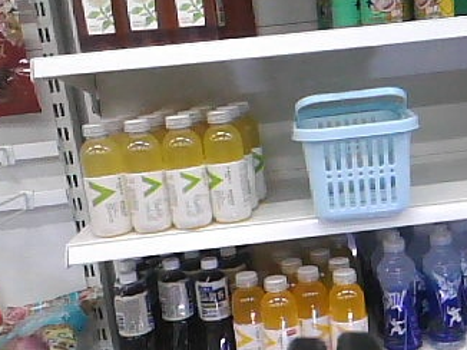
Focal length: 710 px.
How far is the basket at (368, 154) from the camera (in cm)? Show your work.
True size: about 16.4 cm
Endpoints: (303, 161), (410, 150)
Size in the image = sqrt((410 - 303)^2 + (161 - 150)^2) = 108 px
Depth = focal length * true size / size in the image = 710 * 16.4 / 108 = 107.8 cm
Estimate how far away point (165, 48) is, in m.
1.06
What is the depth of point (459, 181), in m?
1.30
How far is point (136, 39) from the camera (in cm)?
109.1
